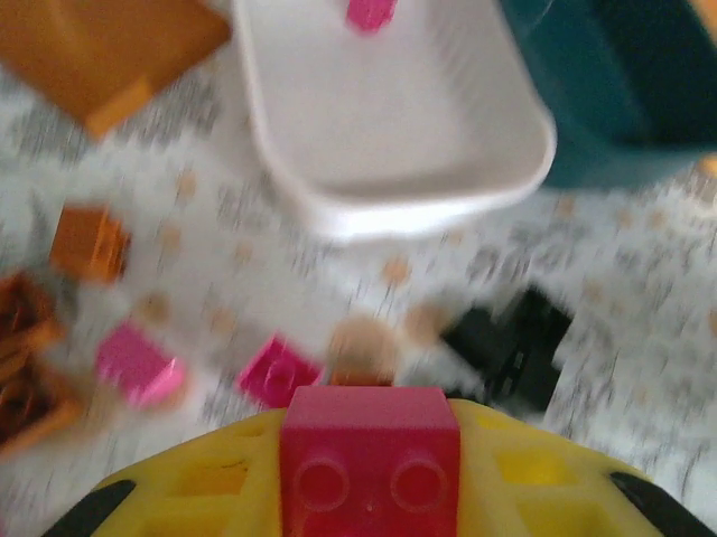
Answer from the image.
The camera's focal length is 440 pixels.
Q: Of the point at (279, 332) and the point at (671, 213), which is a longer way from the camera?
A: point at (671, 213)
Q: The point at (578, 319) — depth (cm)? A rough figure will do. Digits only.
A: 28
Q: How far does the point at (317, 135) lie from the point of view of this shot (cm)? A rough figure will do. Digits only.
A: 29
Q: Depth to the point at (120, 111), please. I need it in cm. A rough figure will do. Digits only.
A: 26
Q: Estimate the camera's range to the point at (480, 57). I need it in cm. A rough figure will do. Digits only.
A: 29
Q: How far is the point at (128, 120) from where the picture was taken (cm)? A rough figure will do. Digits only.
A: 27
